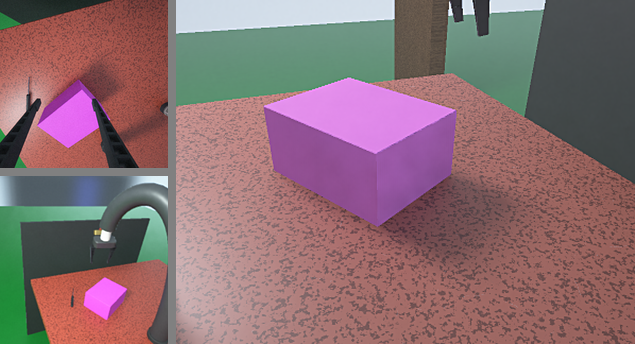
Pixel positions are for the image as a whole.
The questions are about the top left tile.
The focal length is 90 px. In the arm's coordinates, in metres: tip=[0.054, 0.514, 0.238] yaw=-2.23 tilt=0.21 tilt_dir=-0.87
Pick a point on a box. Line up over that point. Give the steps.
Box: at (70, 115)
Going straight down, the gripper lands at: (67, 74)
Offset right in the image ~ 0.008 m
Offset up in the image ~ -0.099 m
Image right, in the arm's axes = (cos(yaw), sin(yaw)) = (cos(-2.23), sin(-2.23)) = (-0.612, -0.790)
Image up, in the arm's axes = (-sin(yaw), cos(yaw)) = (0.790, -0.612)
Move = offset right * image right + offset up * image up = 0.008 * (-0.612, -0.790) + (-0.099) * (0.790, -0.612) = (-0.083, 0.054) m
Goal = tip + move = (0.054, 0.514) + (-0.083, 0.054) = (-0.029, 0.568) m
Distance to move = sqrt((-0.083)**2 + 0.054**2) = 0.099 m
Already lined up (within 0.02 m)? 0.099 >= 0.02, so no
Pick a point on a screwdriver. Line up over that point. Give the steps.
Screwdriver: at (28, 97)
Going straight down, the gripper lands at: (67, 74)
Offset right in the image ~ -0.135 m
Offset up in the image ~ -0.081 m
Image right, in the arm's axes = (cos(yaw), sin(yaw)) = (cos(-2.23), sin(-2.23)) = (-0.612, -0.790)
Image up, in the arm's axes = (-sin(yaw), cos(yaw)) = (0.790, -0.612)
Move = offset right * image right + offset up * image up = -0.135 * (-0.612, -0.790) + (-0.081) * (0.790, -0.612) = (0.019, 0.156) m
Goal = tip + move = (0.054, 0.514) + (0.019, 0.156) = (0.073, 0.670) m
Distance to move = sqrt(0.019**2 + 0.156**2) = 0.157 m
Already lined up (within 0.02 m)? 0.157 >= 0.02, so no
